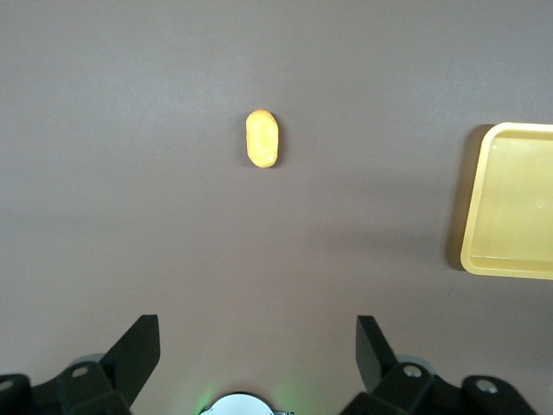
[request] How far away from the viewer does the point at (333, 272) sit (centimeters)?
[reply] 63.3 centimetres
[request] Please give distance of the point at (451, 292) from the point at (266, 108). I need it in centimeters.
[reply] 48.0 centimetres
[request] Roughly how far is the point at (294, 131) from the point at (333, 272) in the actual scene (centimeters)?
[reply] 27.0 centimetres
[request] For the log: distance between the point at (452, 277) and the point at (141, 254) (centimeters)?
[reply] 59.4 centimetres
